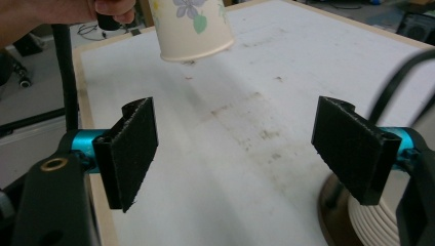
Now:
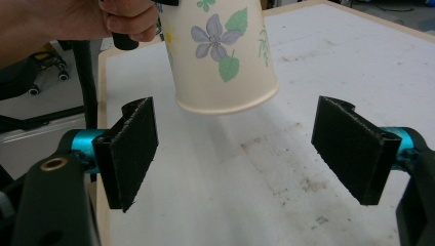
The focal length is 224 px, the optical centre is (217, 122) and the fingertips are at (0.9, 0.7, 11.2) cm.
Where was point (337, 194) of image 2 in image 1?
[287, 138]
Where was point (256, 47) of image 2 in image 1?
[217, 9]
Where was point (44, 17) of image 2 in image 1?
[36, 2]
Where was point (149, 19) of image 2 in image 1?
[129, 3]
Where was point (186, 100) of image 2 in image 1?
[170, 54]
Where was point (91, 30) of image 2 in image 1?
[78, 14]
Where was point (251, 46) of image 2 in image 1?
[213, 8]
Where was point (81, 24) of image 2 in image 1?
[69, 8]
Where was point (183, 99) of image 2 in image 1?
[167, 54]
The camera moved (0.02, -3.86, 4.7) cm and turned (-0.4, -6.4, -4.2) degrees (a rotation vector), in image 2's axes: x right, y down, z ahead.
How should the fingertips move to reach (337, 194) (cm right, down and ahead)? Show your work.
Same point in image 1: (287, 138)
Lens distortion: small
With the camera's turn undone = (287, 138) rotated by (0.4, 6.4, 4.2) degrees = (314, 143)
Shift in y = 143 - 194 = -51 px
Pixels from centre = 143 - 122 = 21 px
Depth = (focal length * move down - pixels from centre * move ahead) / shift = (224 * (-3.86) - 21 * 4.7) / (-51) = (-864.64 - 98.7) / (-51) = -963.34 / (-51) = 18.9 cm
Right of the camera = (x - centre x) * depth / focal length = (337 - 217) * 18.9 / 224 = 10.1 cm
Down from the camera = (y - centre y) * depth / focal length = (194 - 122) * 18.9 / 224 = 6.1 cm
From the fingertips = (right, down, depth) - fingertips = (10.1, 6.1, 18.9) - (0.9, 0.7, 11.2) = (9.2, 5.4, 7.7) cm
Is that point where the fingertips would close? no
